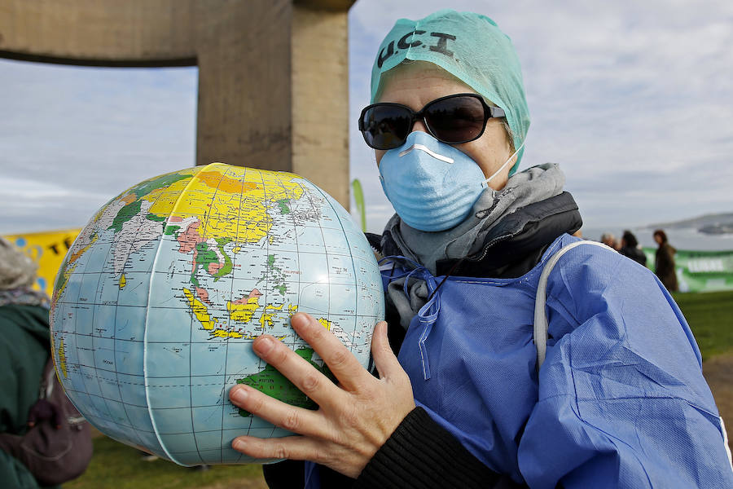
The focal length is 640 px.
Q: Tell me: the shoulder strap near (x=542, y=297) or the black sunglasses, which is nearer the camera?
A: shoulder strap
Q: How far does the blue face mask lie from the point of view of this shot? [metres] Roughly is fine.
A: 0.62
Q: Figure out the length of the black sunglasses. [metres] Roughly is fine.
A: 0.14
